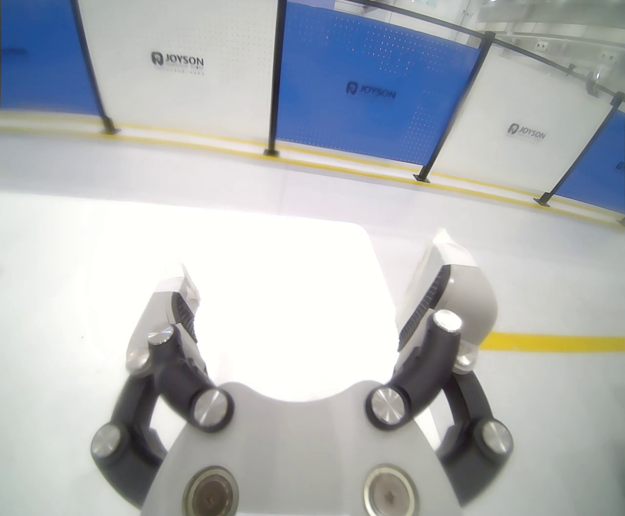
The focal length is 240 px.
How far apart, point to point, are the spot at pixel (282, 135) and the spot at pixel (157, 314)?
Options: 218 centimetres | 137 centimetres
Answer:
218 centimetres
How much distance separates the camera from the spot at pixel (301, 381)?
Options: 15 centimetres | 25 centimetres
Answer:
25 centimetres
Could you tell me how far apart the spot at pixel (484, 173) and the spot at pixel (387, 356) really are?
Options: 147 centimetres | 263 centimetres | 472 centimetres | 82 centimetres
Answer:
263 centimetres
